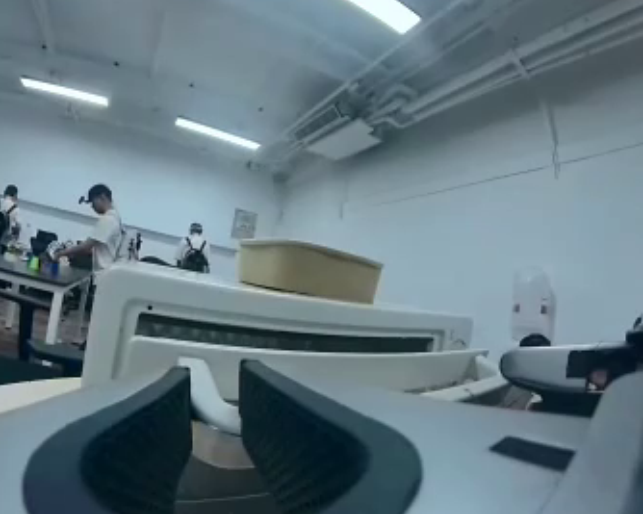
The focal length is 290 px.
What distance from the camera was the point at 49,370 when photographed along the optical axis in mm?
787

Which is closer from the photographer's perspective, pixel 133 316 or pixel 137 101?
pixel 133 316

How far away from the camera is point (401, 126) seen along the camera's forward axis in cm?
295.7

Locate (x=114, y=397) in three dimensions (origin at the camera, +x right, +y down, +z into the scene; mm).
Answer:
(-54, 42, 64)

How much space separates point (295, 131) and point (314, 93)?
1.835 ft

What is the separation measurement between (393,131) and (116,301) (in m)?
3.87

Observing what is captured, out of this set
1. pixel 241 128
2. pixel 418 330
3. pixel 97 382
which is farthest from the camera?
pixel 241 128

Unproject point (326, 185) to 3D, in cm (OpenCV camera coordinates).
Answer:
(10.0, -106.8, 445.8)

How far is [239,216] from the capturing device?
4.75 metres

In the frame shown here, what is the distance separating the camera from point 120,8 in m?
1.78

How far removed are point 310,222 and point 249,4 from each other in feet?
10.23

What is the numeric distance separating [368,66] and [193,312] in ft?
9.55

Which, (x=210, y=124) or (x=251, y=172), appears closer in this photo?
(x=210, y=124)

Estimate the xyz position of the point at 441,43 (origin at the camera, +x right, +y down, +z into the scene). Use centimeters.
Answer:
(123.1, -183.8, 234.9)

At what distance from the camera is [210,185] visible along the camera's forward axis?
4.40 metres

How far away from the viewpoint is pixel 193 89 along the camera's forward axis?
127.30 inches

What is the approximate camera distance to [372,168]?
374.5cm

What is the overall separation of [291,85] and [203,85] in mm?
1156

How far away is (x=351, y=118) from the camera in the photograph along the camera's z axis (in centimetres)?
310.7

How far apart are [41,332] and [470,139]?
447.1cm

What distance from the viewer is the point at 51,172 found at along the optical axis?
2.81 metres

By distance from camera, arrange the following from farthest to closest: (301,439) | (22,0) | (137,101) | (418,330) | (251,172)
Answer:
(251,172), (137,101), (22,0), (418,330), (301,439)

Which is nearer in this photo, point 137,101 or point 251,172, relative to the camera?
point 137,101
